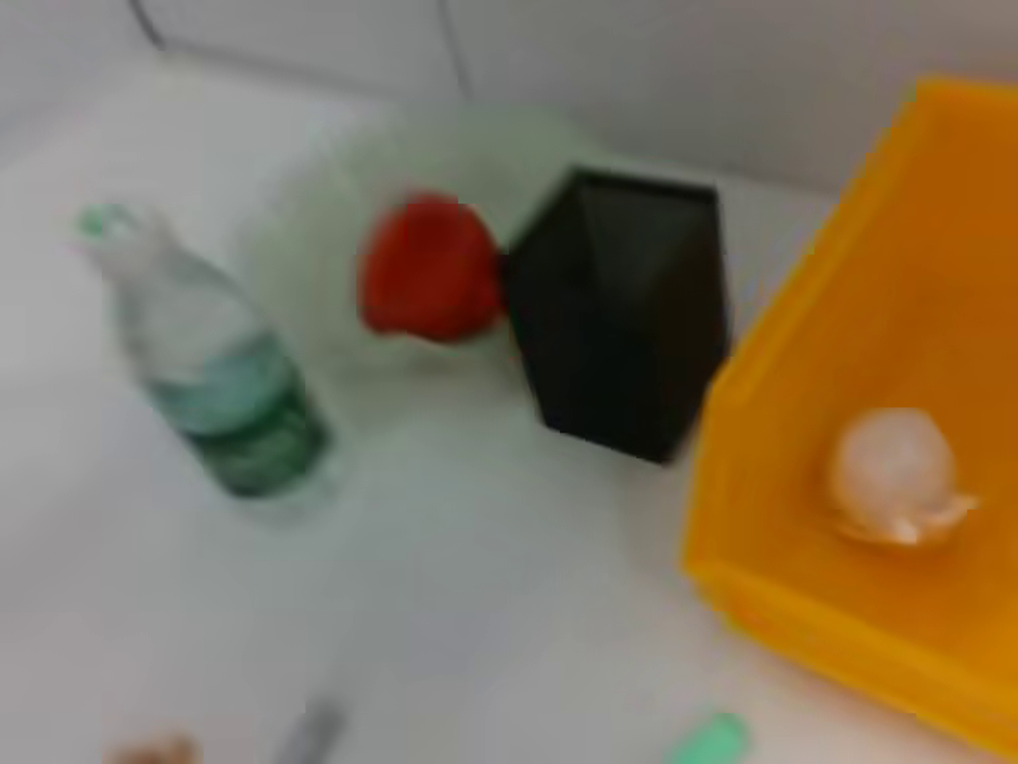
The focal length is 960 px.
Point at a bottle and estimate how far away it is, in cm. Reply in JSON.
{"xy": [210, 362], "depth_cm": 39.4}
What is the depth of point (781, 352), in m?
0.34
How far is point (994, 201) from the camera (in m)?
0.42
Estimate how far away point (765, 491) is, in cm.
37.3
